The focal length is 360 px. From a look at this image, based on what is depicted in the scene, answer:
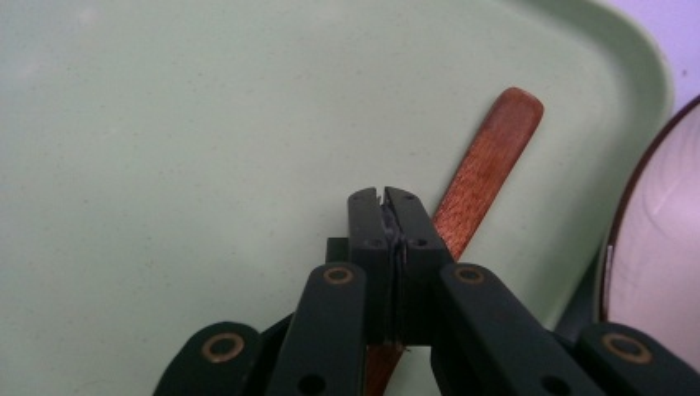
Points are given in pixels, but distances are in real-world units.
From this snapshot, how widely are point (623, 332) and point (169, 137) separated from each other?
0.138 meters

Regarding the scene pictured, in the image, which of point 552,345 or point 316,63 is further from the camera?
point 316,63

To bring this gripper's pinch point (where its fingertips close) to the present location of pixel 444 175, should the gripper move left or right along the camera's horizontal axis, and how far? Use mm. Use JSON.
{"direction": "right", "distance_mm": 23}

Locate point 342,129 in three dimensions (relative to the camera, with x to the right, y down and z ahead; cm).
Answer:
(-0.2, -2.4, 12.8)

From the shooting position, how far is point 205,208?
0.121 m

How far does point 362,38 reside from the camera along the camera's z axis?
0.453 feet

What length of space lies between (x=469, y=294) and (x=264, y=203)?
78 mm

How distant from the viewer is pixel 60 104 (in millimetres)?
136

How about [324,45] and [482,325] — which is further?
[324,45]

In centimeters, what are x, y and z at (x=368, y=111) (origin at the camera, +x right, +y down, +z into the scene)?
(0.7, -3.1, 12.9)

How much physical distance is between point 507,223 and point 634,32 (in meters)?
0.082

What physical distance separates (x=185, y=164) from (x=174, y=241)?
2.8cm

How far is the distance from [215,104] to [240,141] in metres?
0.018

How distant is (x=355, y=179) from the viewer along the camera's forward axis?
122mm

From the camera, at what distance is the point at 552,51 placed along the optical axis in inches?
5.22

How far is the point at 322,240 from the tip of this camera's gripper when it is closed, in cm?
1.9

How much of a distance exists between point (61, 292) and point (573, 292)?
160mm

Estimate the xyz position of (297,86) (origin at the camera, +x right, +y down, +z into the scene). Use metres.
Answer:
(-0.019, -0.041, 0.133)

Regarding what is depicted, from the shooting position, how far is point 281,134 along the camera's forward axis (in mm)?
128

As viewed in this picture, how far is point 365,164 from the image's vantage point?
0.123 m

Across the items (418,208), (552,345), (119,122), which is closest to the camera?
(552,345)

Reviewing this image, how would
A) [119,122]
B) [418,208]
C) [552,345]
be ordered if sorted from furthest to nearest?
[119,122], [418,208], [552,345]

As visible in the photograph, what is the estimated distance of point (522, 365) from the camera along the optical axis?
49 millimetres

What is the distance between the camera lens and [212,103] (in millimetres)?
133

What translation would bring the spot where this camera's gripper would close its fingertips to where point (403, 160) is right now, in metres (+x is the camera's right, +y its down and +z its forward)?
(0.010, -0.019, 0.011)

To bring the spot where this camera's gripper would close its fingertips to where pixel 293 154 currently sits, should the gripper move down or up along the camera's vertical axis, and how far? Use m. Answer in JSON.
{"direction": "up", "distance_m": 0.022}

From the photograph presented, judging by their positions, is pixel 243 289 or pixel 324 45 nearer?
pixel 243 289
